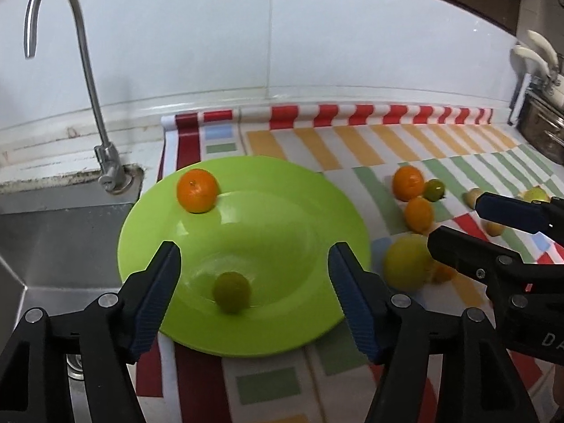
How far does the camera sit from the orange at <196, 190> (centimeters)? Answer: Looks like 25.9 cm.
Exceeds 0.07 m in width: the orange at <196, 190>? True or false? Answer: False
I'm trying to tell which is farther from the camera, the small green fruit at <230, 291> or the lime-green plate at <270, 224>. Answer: The lime-green plate is deeper.
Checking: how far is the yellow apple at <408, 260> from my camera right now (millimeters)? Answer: It's roughly 183 mm from the lens.
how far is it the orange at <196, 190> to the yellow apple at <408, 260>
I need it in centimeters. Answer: I'd say 19.7 cm.
